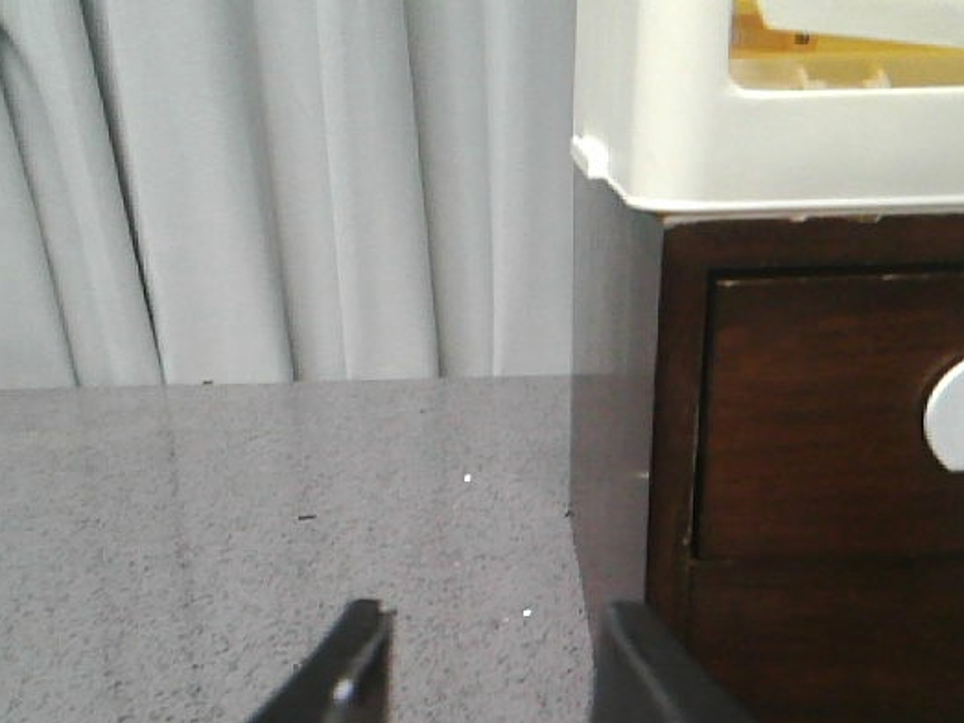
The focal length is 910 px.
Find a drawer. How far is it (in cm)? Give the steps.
Pixel: (819, 465)
Edges: (886, 273), (890, 554)
Size in pixels = √((890 - 886)² + (554 - 273)²) = 281 px
Physical size ≈ 7.8 cm
Depth = focal length · physical size / size in pixels = 910 · 7.8 / 281 = 25.3 cm
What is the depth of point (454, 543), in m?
0.498
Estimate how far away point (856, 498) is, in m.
0.244
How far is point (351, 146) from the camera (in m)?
0.677
